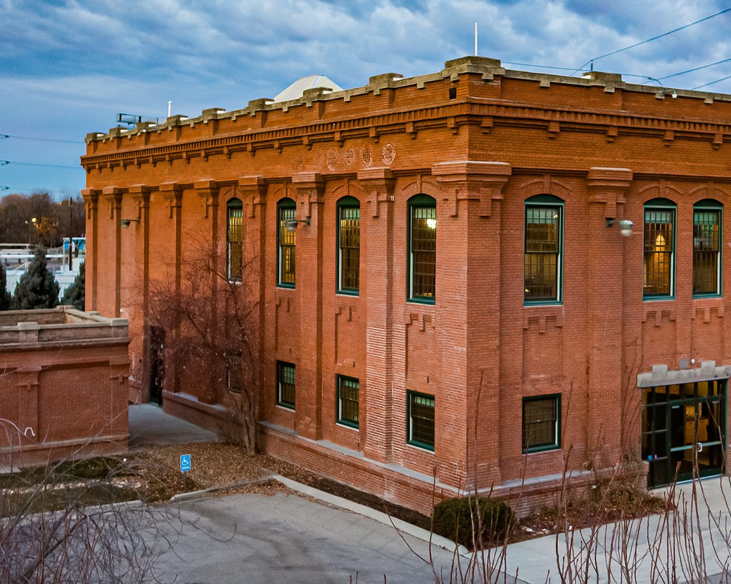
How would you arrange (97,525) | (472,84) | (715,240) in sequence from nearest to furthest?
1. (97,525)
2. (472,84)
3. (715,240)

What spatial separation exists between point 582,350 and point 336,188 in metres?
7.29

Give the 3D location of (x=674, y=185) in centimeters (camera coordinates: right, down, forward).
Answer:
(745, -257, 2174)

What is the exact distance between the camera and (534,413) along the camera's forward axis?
20038 mm

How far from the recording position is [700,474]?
22.5 m

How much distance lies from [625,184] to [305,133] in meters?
8.11

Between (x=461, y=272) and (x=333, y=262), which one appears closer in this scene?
(x=461, y=272)

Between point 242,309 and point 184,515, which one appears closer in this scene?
point 184,515

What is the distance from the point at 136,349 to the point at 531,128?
1855cm

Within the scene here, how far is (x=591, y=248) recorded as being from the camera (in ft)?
67.0

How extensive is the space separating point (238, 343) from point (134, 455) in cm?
446

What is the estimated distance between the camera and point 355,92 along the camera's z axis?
21.7 m

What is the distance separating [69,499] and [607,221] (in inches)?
588

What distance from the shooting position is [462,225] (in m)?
18.9

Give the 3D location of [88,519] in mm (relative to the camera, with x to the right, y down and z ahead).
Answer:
(-2631, 2165, 8581)

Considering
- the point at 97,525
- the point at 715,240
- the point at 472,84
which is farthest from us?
the point at 715,240

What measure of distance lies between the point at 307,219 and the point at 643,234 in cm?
842

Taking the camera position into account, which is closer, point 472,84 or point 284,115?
point 472,84

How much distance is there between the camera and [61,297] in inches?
2024

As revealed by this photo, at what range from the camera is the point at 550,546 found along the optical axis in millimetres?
18070

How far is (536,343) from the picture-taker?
1991 centimetres

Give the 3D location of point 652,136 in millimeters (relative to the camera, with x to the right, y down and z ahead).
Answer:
(6732, -3642, 21170)

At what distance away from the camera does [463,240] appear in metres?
18.9
